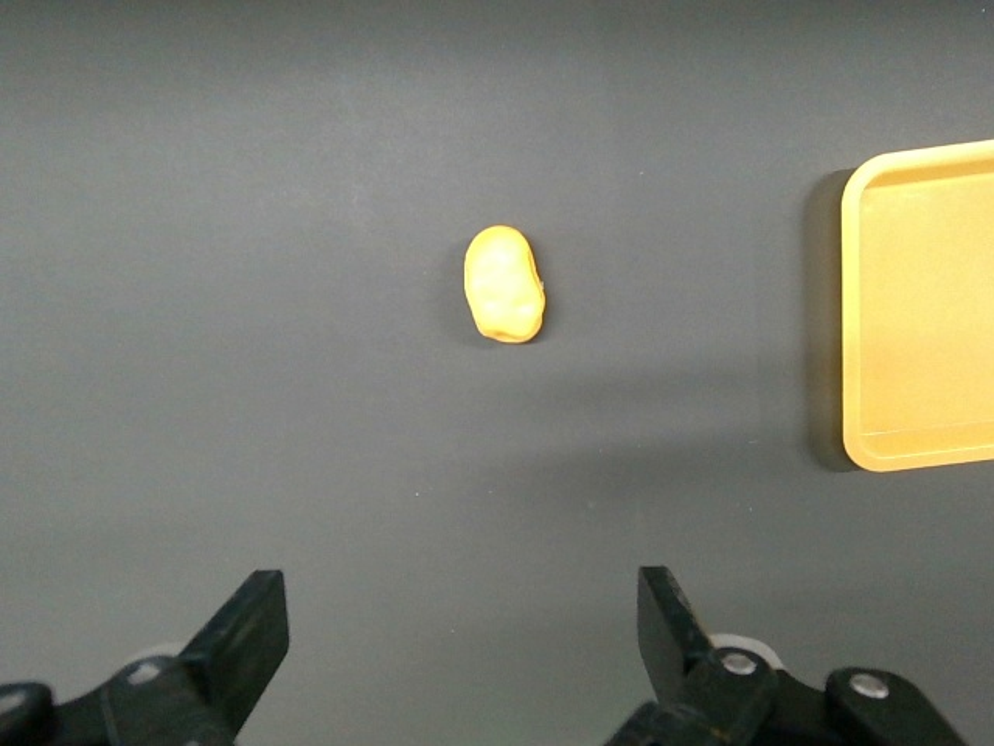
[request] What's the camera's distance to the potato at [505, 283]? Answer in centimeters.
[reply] 46.3cm.
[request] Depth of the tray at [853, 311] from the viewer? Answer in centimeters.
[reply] 48.4cm.
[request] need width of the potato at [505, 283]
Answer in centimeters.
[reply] 6.0cm.
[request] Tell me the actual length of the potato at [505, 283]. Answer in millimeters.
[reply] 94mm.
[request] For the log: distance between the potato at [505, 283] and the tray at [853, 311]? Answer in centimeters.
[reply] 28.3cm.
